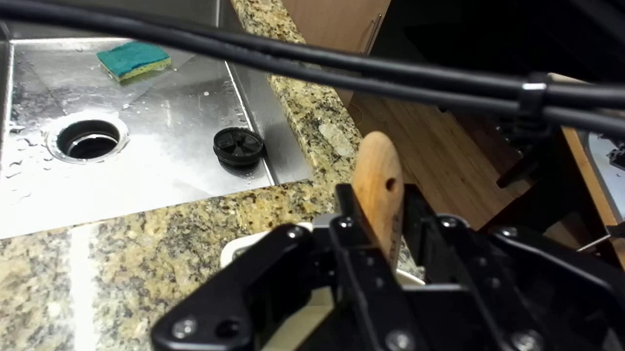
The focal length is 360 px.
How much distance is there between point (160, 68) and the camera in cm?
72.0

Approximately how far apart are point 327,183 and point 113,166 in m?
0.36

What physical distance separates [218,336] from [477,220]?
170.1 cm

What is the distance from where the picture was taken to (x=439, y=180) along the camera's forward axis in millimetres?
1702

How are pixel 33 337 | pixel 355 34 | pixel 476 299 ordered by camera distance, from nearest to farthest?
pixel 476 299, pixel 33 337, pixel 355 34

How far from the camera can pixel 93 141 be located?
0.60 m

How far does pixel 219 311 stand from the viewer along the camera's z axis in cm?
8.8

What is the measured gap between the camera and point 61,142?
0.58 metres

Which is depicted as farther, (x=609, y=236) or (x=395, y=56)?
(x=395, y=56)

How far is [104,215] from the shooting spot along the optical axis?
52.0 centimetres

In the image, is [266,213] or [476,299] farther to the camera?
[266,213]

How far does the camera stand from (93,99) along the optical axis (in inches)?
25.28

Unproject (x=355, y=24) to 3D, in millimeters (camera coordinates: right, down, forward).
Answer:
(141, -527, 1237)

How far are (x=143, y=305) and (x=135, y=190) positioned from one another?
290mm

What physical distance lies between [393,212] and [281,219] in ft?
0.83

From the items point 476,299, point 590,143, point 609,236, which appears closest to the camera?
point 476,299

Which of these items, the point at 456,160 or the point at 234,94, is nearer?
the point at 234,94

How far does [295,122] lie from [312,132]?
0.03m

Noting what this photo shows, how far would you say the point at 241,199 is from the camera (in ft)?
1.31

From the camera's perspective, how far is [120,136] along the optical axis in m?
0.61

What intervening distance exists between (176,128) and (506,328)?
0.65 meters

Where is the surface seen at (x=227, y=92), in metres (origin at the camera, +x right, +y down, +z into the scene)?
(-0.176, -0.169, 0.722)

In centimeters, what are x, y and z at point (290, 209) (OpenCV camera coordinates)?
(-2.7, 3.8, 40.6)
